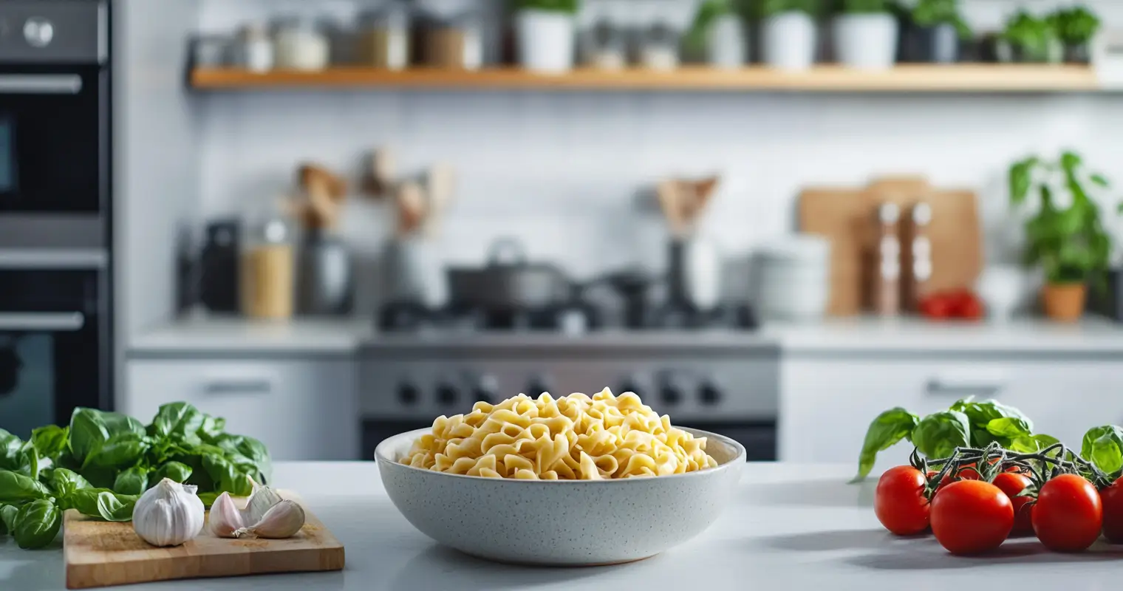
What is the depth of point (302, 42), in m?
3.439
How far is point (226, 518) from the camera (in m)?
1.109
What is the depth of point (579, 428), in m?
1.097
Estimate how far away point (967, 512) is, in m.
1.102
